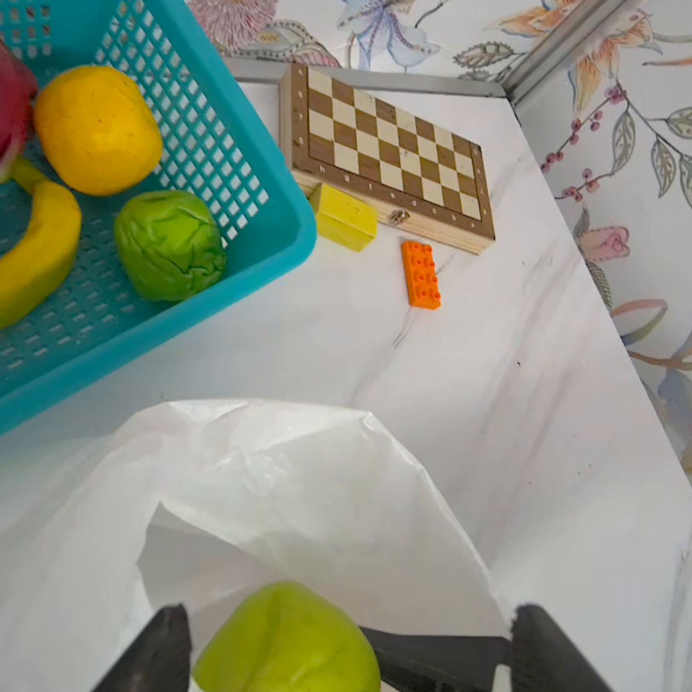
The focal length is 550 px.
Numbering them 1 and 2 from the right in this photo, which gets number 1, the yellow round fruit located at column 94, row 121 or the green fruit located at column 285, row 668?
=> The green fruit.
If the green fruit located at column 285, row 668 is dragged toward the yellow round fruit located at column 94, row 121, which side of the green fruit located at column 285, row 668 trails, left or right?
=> Right.
